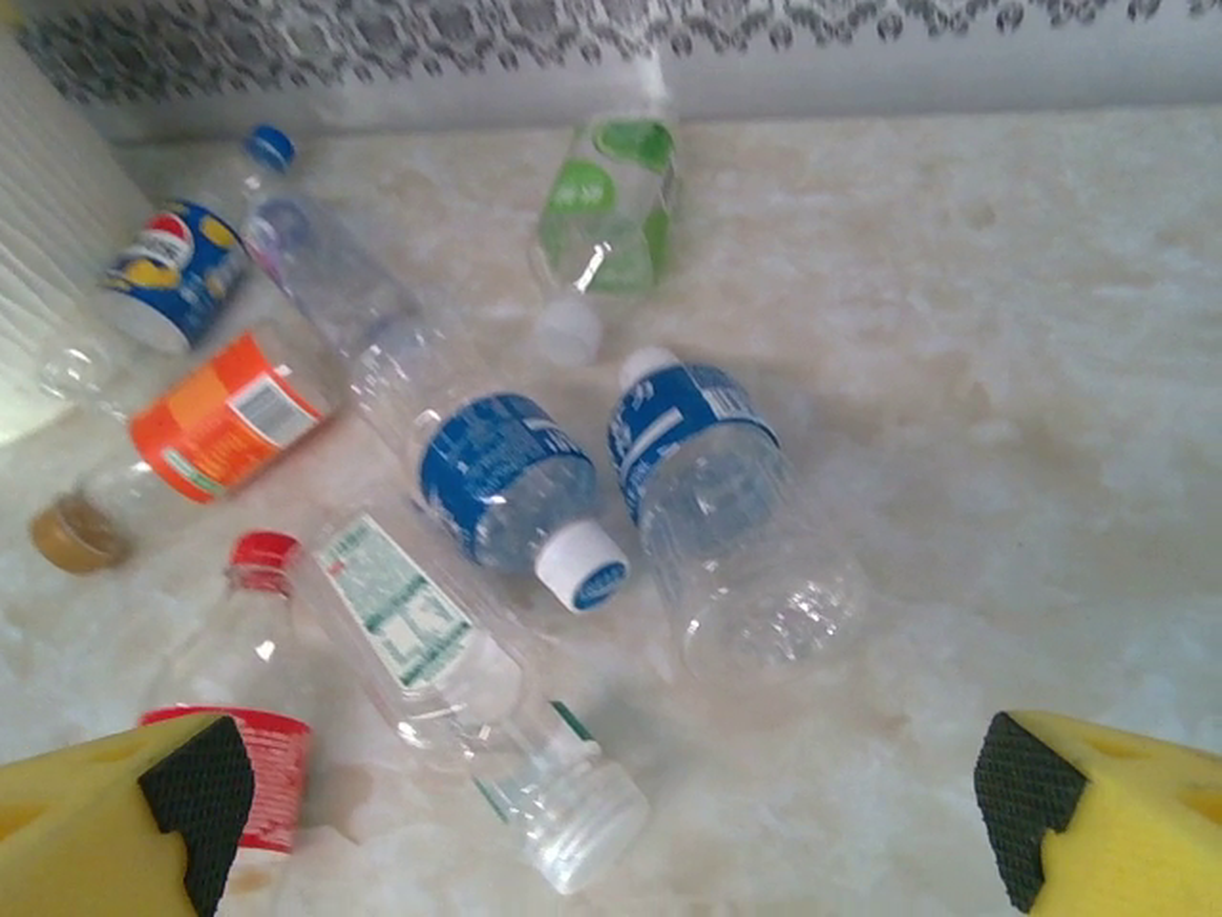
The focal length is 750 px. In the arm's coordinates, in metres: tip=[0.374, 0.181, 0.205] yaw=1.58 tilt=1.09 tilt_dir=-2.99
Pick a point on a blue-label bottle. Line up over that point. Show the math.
Blue-label bottle: at (711, 488)
Going straight down, the gripper lands at: (767, 901)
Gap right in the picture: about 0.001 m
Gap up in the picture: about 0.119 m
Picture right, in the arm's axes = (cos(yaw), sin(yaw)) = (cos(1.58), sin(1.58)) = (-0.009, 1.000)
Picture up, in the arm's axes = (-sin(yaw), cos(yaw)) = (-1.000, -0.009)
Move = gap right * picture right + gap up * picture up = 0.001 * (-0.009, 1.000) + 0.119 * (-1.000, -0.009) = (-0.119, 0.000) m
Goal = tip + move = (0.374, 0.181) + (-0.119, 0.000) = (0.255, 0.181) m
Length of the move = sqrt((-0.119)^2 + 0.000^2) = 0.119 m
Lined up before the move (within 0.02 m)? 0.119 >= 0.02, so no
